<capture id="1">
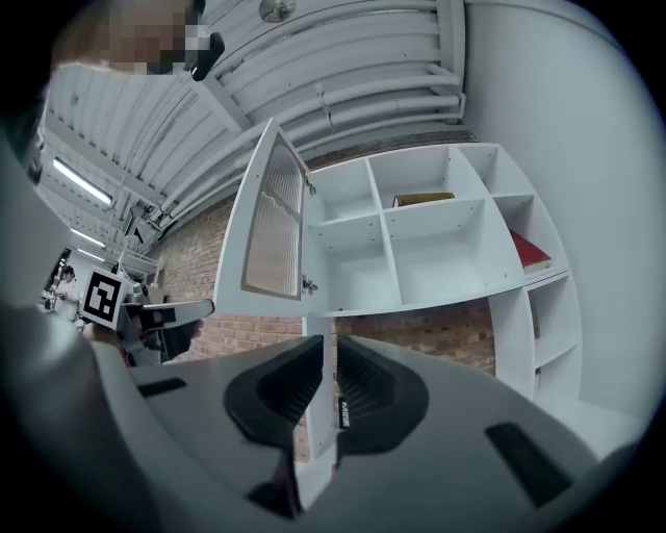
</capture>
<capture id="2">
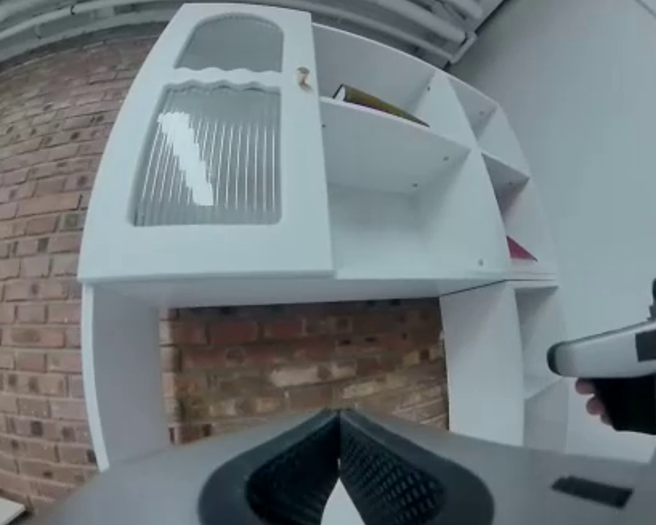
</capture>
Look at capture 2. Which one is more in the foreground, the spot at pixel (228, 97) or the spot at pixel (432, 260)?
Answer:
spot at pixel (228, 97)
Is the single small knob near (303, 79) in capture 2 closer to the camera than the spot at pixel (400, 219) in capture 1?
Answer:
Yes.
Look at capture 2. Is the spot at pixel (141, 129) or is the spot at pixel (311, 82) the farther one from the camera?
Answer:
spot at pixel (311, 82)
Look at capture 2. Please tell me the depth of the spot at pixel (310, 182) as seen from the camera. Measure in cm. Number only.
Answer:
31.7
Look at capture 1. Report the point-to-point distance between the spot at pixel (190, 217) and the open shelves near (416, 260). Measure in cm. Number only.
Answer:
275.3
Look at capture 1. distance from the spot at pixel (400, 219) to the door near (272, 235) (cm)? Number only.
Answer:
44.0
